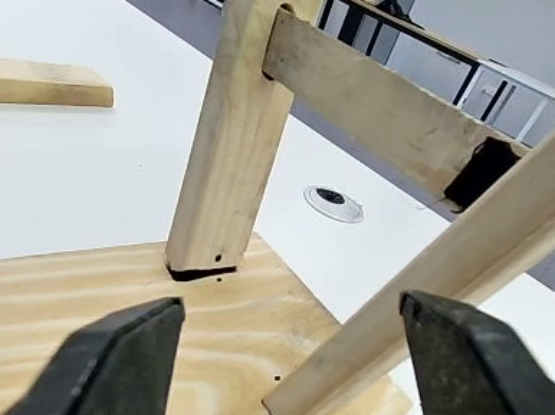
**If I'm looking through this camera, how far away is the spot at (121, 197) (inches)?**
11.7

**If I'm looking through this camera, how far away is the spot at (409, 161) (inches)?**
5.4

**If I'm looking through this camera, how far away is the spot at (28, 227) (inches)?**
9.7

**If I'm looking through this camera, how far away is the spot at (345, 351) (inches)?**
5.3

